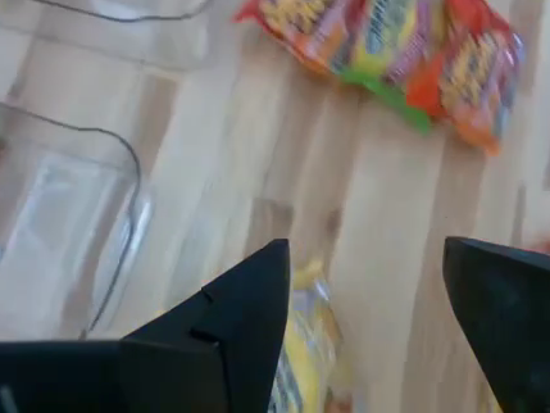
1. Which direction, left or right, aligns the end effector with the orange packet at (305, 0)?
left
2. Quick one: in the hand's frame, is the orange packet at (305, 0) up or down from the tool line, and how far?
up by 86 mm
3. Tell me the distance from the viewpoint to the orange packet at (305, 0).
379 mm
